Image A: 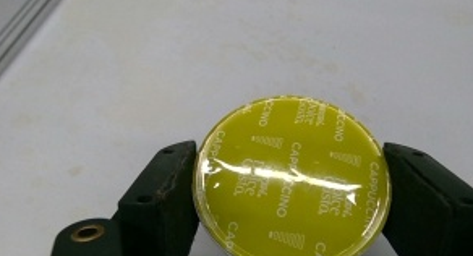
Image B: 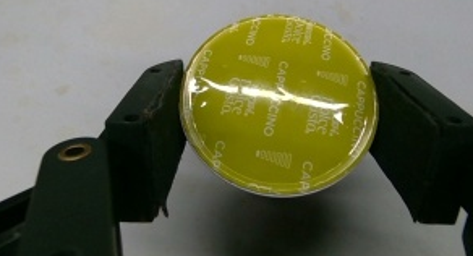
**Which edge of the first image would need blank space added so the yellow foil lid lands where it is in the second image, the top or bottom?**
bottom

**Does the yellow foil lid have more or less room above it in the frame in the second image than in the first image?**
less

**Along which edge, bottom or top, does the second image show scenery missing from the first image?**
bottom

